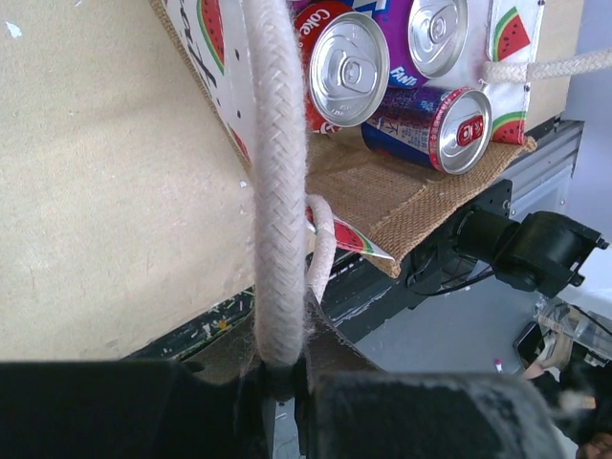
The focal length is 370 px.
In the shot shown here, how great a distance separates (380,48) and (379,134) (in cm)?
7.3

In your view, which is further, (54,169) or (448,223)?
(448,223)

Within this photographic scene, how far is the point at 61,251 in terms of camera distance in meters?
0.247

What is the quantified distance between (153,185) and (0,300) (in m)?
0.121

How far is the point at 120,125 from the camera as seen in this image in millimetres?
240

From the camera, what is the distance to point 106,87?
228 mm

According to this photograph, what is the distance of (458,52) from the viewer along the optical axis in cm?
22.1

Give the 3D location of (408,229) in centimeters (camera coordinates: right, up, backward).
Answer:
(5.7, 0.2, -21.6)

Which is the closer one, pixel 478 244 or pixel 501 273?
pixel 501 273

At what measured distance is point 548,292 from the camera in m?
0.390

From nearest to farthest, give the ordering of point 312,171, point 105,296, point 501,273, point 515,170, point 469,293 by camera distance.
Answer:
1. point 105,296
2. point 312,171
3. point 501,273
4. point 515,170
5. point 469,293

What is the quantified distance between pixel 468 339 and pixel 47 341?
611mm

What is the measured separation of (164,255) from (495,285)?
550 millimetres

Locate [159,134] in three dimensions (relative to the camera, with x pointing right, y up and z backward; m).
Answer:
(-0.105, 0.068, -0.255)

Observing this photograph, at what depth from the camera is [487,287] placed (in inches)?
24.14

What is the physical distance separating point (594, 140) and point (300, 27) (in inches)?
24.41

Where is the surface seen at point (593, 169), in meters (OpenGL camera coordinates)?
(0.466, 0.104, -0.605)

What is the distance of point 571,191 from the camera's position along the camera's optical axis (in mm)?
649

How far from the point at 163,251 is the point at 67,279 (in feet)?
0.215

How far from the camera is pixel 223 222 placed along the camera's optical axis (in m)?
0.308

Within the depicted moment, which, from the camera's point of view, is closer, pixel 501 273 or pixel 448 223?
pixel 501 273

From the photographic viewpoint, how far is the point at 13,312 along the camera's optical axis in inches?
9.62

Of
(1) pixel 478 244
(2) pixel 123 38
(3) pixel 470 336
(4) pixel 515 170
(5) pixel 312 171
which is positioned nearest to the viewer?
(2) pixel 123 38
